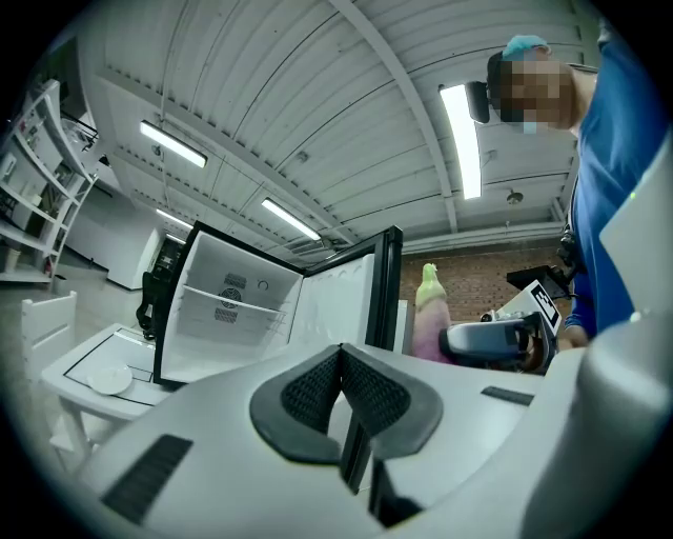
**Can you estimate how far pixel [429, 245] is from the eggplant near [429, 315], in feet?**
9.3 ft

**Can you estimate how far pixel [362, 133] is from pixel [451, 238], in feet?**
6.4 ft

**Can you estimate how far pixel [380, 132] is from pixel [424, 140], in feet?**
1.6 ft

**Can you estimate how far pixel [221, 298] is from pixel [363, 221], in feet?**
9.1 ft

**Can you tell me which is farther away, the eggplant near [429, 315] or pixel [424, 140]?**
pixel [424, 140]

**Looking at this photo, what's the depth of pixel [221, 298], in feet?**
1.4 ft

